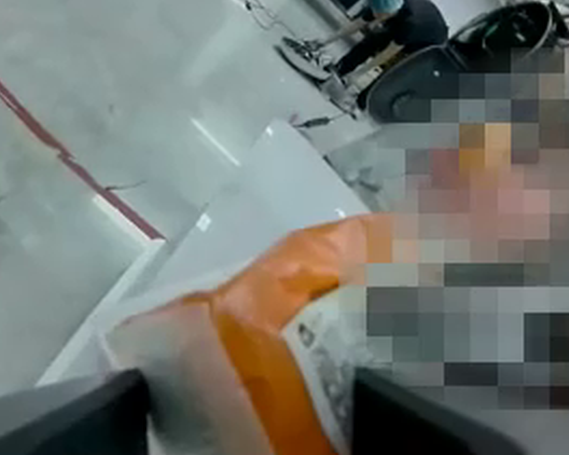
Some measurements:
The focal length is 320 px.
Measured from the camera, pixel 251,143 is 116.3cm away.
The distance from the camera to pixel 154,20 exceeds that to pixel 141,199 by 41.5cm.
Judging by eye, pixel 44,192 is 52.5cm from the camera.
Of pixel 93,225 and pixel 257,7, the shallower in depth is pixel 93,225.
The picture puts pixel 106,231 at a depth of 59.3cm.
